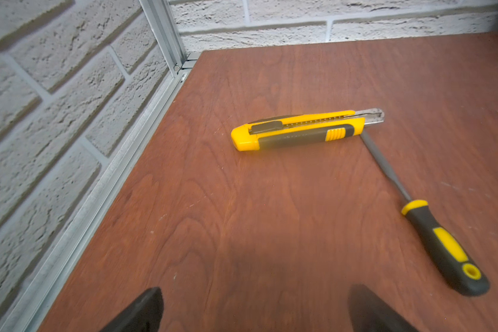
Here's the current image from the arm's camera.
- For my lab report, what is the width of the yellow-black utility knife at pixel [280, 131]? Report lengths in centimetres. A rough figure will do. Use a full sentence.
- The physical width of the yellow-black utility knife at pixel [280, 131] comes out to 3 cm.
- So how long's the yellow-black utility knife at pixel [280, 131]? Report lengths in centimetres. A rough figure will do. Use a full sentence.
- Tip to tip, the yellow-black utility knife at pixel [280, 131] measures about 16 cm.
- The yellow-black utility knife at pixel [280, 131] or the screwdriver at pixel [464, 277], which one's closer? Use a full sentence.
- Checking the screwdriver at pixel [464, 277] against the yellow-black utility knife at pixel [280, 131], the one with less depth is the screwdriver.
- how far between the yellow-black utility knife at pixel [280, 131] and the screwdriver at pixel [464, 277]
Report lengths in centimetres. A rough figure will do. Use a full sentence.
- The real-world distance between the yellow-black utility knife at pixel [280, 131] and the screwdriver at pixel [464, 277] is approximately 17 cm.
